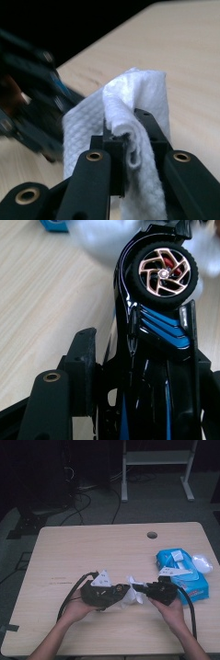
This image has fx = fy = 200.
- the car at column 59, row 86 camera range: 16.2 cm.
- the spot at column 74, row 120 depth (from camera): 11.2 cm.
- foreground pick, the spot at column 179, row 87 vs the spot at column 116, row 181: The spot at column 116, row 181.
- the car at column 59, row 86 distance from the folded white wipe at column 132, row 105: 8.4 cm.
- the folded white wipe at column 132, row 105 or the spot at column 99, row 150 farther away: The folded white wipe at column 132, row 105.
- the spot at column 193, row 114 camera depth: 22.4 cm.
- closest to lens, the spot at column 82, row 118 or the spot at column 194, row 24: The spot at column 82, row 118.
